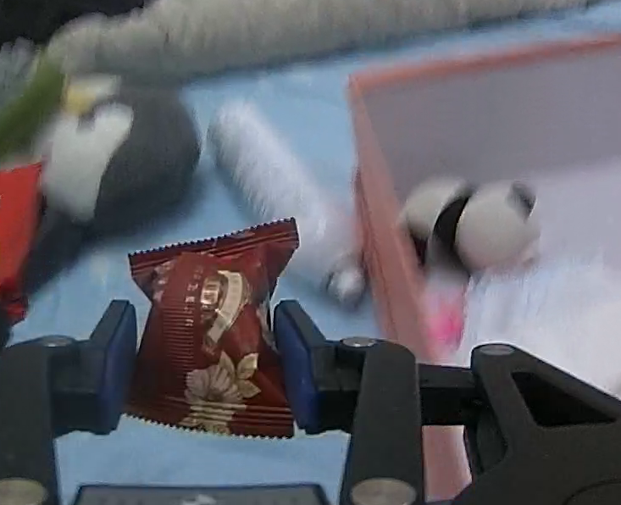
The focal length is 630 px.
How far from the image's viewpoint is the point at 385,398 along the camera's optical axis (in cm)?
8.4

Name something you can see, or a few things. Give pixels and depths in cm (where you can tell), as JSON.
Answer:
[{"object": "dark red snack wrapper", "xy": [211, 327], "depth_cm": 13.6}, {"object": "white bottle", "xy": [266, 166], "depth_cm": 48.6}, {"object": "pink box", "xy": [369, 182]}, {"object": "small panda plush", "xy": [470, 221], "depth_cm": 40.5}]

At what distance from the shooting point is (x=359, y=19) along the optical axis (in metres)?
0.673

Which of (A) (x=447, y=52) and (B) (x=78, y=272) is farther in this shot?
(A) (x=447, y=52)

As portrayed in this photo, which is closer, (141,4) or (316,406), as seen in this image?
(316,406)

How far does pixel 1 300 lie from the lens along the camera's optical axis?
184mm

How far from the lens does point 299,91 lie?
0.661 meters

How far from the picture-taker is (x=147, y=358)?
13.5cm

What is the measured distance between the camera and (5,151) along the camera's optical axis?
45.2 cm

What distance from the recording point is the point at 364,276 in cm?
43.0

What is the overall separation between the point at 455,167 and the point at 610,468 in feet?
1.474

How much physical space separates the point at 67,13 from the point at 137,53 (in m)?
0.116

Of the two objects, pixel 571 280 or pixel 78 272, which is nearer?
pixel 571 280

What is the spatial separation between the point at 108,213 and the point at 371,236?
8.30 inches

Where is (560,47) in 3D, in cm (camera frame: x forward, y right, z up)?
(44.3, 19.9, 15.0)

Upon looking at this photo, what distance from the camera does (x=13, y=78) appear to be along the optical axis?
0.441 metres

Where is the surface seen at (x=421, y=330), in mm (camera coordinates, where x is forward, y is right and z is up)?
(259, 47, -33)

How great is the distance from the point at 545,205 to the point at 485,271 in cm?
11.3
